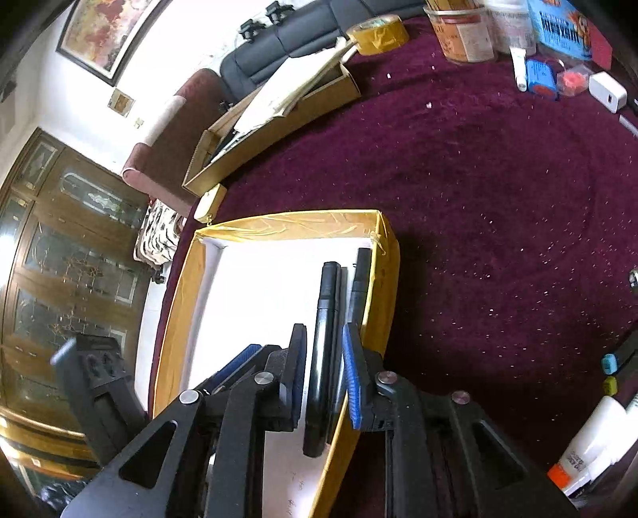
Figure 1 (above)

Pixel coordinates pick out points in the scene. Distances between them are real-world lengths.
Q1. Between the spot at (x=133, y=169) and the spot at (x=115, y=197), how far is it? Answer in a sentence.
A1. Measured in 3D, the distance from the spot at (x=115, y=197) to the spot at (x=133, y=169) is 218.3 cm.

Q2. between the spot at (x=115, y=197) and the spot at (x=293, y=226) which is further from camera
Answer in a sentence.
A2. Of the spot at (x=115, y=197) and the spot at (x=293, y=226), the one with the larger depth is the spot at (x=115, y=197).

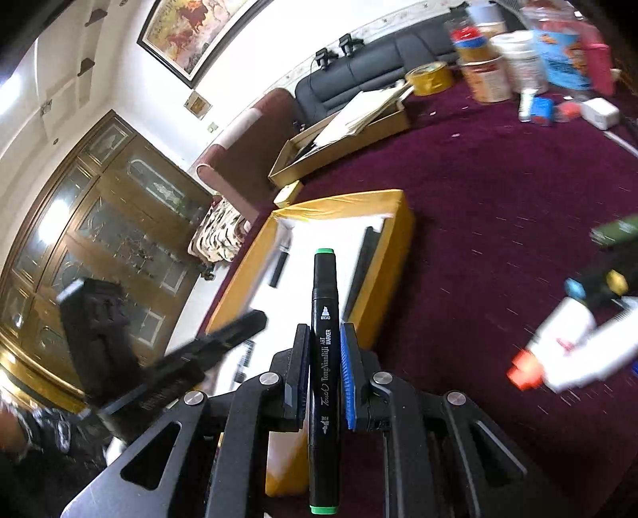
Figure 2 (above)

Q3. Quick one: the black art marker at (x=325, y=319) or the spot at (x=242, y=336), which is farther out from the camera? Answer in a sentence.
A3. Depth comparison of the spot at (x=242, y=336) and the black art marker at (x=325, y=319): the farther is the spot at (x=242, y=336).

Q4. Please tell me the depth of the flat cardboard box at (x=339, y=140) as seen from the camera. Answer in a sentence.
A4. From the lens, the flat cardboard box at (x=339, y=140) is about 37.6 cm away.

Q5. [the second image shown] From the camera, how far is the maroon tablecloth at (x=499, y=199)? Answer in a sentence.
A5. The maroon tablecloth at (x=499, y=199) sits 18.6 cm from the camera.

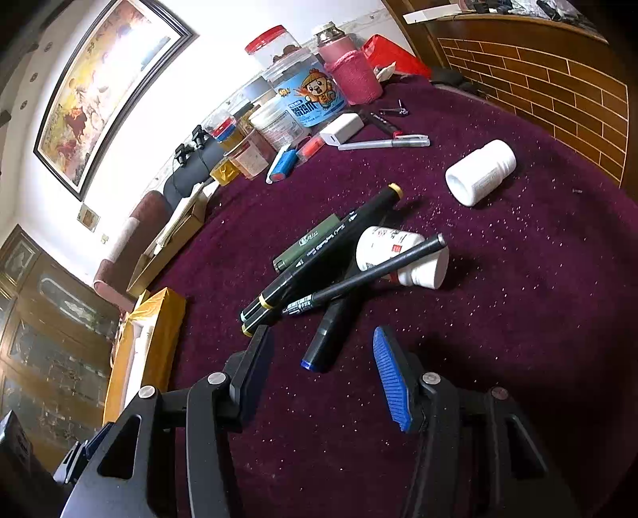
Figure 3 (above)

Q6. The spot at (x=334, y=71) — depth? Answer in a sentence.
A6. The camera sees the spot at (x=334, y=71) at a depth of 31.9 cm.

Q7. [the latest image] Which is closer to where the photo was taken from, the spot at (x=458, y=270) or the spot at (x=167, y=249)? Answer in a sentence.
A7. In the depth comparison of the spot at (x=458, y=270) and the spot at (x=167, y=249), the closer one is the spot at (x=458, y=270).

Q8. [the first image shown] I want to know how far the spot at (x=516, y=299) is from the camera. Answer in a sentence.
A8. The estimated depth of the spot at (x=516, y=299) from the camera is 11.2 cm.

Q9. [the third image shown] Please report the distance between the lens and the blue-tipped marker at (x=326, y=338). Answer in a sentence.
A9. Measured from the camera, the blue-tipped marker at (x=326, y=338) is 15.5 cm away.

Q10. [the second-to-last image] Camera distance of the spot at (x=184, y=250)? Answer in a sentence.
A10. The spot at (x=184, y=250) appears at a camera distance of 295.5 cm.

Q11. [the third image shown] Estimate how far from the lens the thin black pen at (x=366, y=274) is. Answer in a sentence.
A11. The estimated depth of the thin black pen at (x=366, y=274) from the camera is 14.4 cm.

